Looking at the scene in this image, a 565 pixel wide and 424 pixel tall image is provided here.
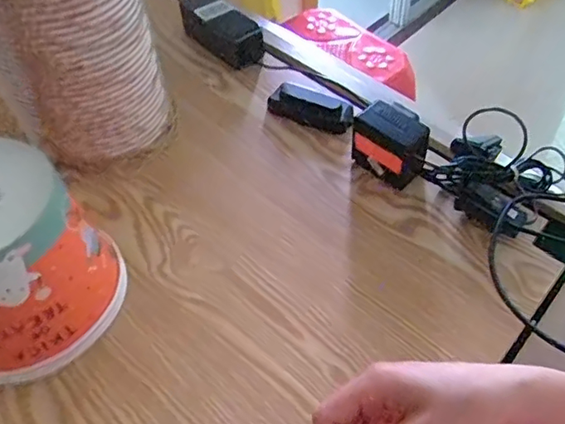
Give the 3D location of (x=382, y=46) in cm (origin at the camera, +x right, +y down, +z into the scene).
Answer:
(20.2, -33.6, 109.9)

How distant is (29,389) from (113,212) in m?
0.194

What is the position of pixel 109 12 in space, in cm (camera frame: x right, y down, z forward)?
(-16.6, -19.5, 56.6)

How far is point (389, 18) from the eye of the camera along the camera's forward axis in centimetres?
227.6

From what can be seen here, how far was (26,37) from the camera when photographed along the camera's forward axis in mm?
539

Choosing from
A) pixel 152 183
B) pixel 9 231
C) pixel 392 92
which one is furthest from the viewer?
pixel 392 92

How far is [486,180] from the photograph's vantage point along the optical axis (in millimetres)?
609

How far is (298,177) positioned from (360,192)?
2.95 inches

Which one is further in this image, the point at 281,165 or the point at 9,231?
the point at 281,165

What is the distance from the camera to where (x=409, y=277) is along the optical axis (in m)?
0.560

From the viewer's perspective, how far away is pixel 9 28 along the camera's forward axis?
0.537 metres

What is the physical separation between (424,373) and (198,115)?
1.567 ft

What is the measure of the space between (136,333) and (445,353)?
28.6 cm

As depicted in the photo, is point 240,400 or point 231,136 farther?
point 231,136

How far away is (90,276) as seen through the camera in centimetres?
49.8

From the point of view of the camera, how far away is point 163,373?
0.513 meters

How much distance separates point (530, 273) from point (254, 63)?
466 millimetres

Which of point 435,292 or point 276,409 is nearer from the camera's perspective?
point 276,409

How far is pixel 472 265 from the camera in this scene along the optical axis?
1.842 ft

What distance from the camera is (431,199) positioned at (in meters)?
0.617

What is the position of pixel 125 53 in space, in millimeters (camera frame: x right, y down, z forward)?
(-161, -166, 603)

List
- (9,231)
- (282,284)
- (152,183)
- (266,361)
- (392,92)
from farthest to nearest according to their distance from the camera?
(392,92) > (152,183) > (282,284) > (266,361) > (9,231)

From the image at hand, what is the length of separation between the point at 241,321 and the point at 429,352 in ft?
0.588
